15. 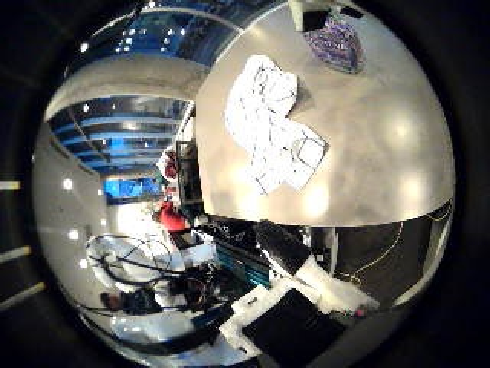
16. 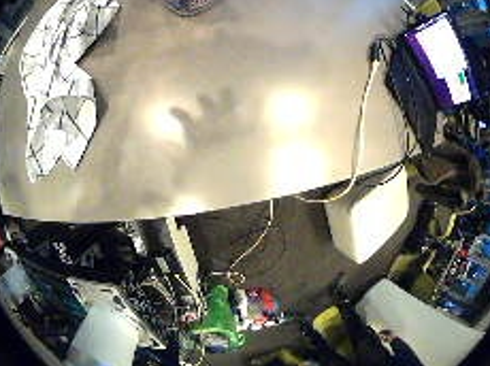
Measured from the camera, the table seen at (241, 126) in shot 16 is 22.2 cm away.
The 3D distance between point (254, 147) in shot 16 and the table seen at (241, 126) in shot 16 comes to 3.7 cm.
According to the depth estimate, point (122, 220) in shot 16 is 22.0 cm from the camera.
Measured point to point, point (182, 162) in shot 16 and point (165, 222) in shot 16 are 43.8 cm apart.
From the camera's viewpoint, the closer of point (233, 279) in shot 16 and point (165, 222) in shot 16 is point (165, 222) in shot 16.
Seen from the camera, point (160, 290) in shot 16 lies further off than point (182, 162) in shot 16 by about 34.1 cm.
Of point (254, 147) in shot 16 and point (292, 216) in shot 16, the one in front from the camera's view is point (254, 147) in shot 16.
